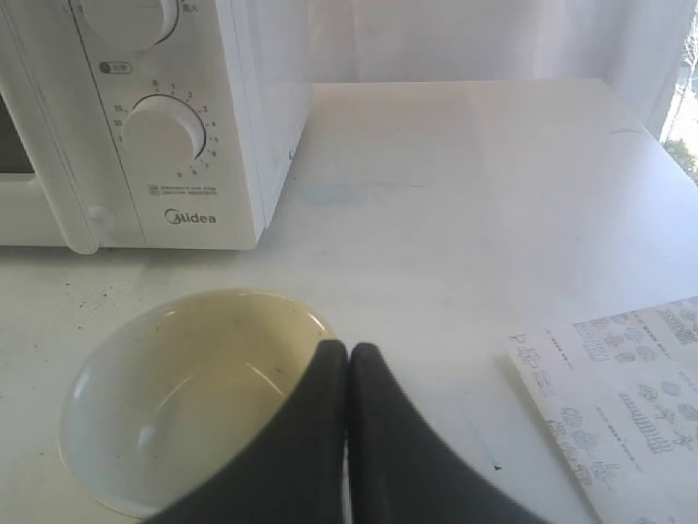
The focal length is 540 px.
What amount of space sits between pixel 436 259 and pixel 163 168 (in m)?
0.212

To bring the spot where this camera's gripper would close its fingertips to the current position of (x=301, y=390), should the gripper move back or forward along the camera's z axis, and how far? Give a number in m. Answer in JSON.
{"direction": "back", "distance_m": 0.028}

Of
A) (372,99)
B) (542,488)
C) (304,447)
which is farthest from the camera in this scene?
(372,99)

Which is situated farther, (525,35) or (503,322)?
(525,35)

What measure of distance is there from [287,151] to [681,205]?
1.132ft

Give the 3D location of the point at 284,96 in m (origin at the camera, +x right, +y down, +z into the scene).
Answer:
(-0.056, -0.126, 0.475)

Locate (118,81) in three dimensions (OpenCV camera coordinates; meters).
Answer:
(-0.134, -0.093, 0.318)

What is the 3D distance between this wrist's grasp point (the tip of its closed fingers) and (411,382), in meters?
0.217

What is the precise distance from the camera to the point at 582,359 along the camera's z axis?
332 mm

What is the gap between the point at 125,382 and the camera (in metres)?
0.284

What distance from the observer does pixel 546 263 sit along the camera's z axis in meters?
0.410

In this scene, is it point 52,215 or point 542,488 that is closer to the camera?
point 542,488

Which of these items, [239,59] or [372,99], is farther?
[372,99]

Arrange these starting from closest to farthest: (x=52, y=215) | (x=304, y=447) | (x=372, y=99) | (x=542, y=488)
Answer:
(x=304, y=447) → (x=542, y=488) → (x=52, y=215) → (x=372, y=99)

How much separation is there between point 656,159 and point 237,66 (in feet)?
1.363

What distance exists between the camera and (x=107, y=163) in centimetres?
35.4

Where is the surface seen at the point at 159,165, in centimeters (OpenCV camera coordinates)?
(-12.1, -4.8, 34.8)

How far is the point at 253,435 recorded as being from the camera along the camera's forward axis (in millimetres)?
298

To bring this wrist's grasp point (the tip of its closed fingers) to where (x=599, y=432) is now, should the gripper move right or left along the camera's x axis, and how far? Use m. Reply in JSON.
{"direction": "right", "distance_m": 0.136}

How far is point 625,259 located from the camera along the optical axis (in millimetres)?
410

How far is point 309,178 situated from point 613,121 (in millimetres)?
346

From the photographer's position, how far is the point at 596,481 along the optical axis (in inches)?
10.64

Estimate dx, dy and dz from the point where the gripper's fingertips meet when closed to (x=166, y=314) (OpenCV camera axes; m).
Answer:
(-0.099, 0.009, 0.177)

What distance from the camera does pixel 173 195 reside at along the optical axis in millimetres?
375

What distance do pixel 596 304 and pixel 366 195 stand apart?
0.219 meters

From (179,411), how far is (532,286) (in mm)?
252

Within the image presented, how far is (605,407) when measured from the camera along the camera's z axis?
0.304m
